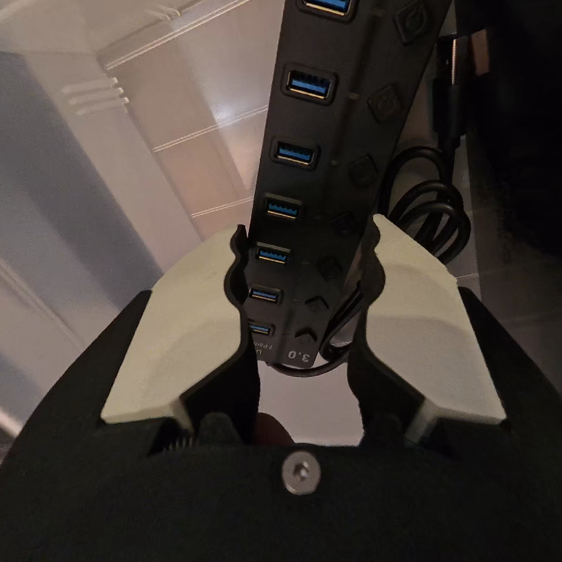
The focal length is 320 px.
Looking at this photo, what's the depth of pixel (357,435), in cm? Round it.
25

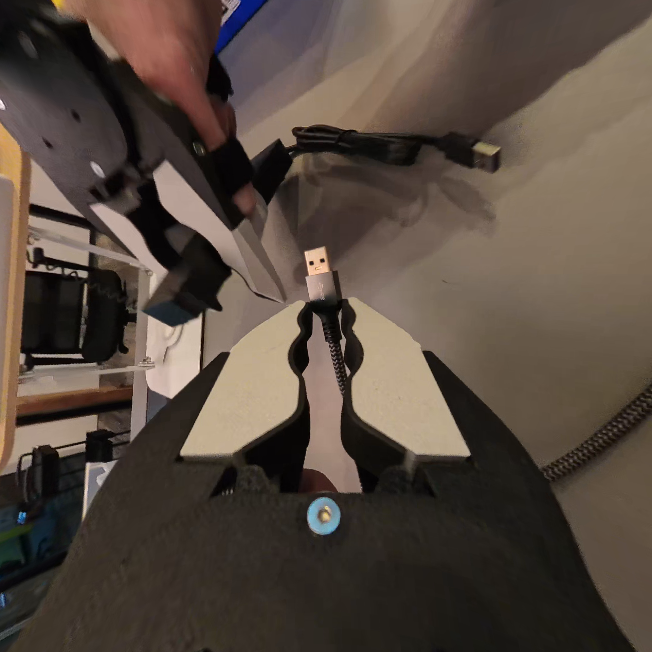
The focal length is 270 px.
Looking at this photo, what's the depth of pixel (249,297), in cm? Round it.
28

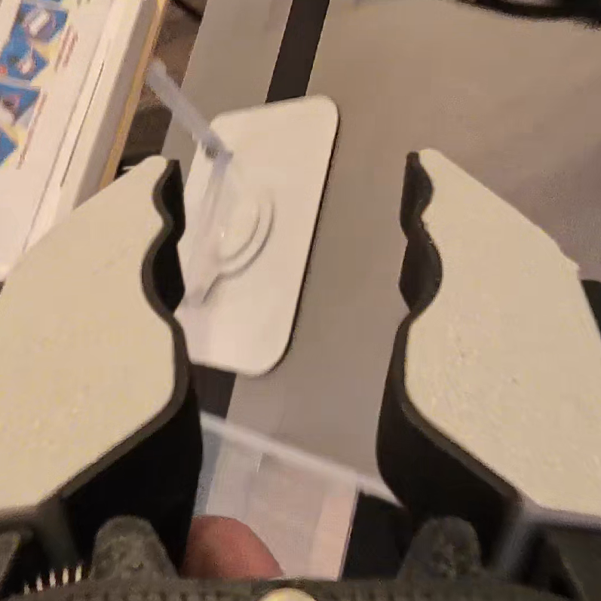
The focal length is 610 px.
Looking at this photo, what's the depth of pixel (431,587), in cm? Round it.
6

